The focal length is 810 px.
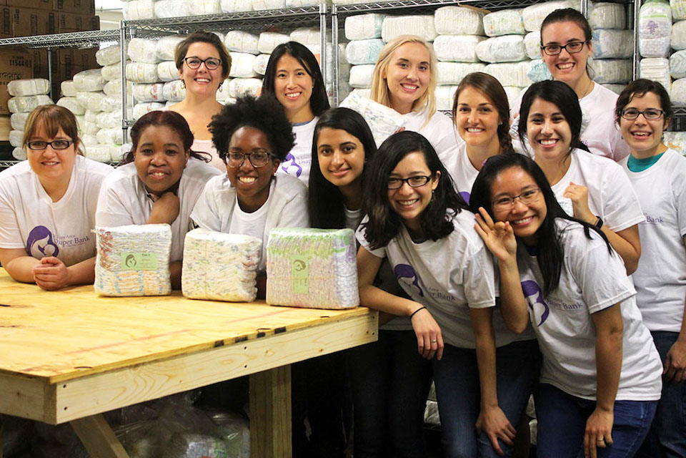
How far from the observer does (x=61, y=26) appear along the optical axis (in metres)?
6.10

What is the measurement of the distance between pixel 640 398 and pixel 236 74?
3157 millimetres

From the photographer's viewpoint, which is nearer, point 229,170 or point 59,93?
point 229,170

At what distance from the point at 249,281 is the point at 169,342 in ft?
1.82

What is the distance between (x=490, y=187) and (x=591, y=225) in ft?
1.04

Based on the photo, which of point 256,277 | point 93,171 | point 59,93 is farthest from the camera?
point 59,93

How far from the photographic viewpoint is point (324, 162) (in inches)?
104

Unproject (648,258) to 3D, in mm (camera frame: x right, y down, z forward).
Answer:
(1014, 98, 2697)

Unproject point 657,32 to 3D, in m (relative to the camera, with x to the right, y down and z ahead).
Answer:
(1.34, -0.83, 3.46)

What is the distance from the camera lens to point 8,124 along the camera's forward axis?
598 centimetres

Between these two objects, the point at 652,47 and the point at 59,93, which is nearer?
the point at 652,47

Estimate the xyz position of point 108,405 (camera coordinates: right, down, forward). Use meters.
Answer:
(-0.54, 0.40, 1.85)

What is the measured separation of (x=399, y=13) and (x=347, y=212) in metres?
2.13

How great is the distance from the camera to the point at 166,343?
2.04 metres

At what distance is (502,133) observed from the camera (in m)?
2.86

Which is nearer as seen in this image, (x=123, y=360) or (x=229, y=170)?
(x=123, y=360)

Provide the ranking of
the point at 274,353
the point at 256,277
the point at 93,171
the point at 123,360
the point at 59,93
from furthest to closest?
the point at 59,93 > the point at 93,171 > the point at 256,277 > the point at 274,353 > the point at 123,360

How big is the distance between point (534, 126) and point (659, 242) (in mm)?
571

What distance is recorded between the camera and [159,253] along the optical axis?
2674 millimetres

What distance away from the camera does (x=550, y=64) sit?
3074mm

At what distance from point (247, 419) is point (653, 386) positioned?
4.31 feet

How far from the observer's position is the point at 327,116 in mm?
2668

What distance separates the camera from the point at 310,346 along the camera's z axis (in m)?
2.31
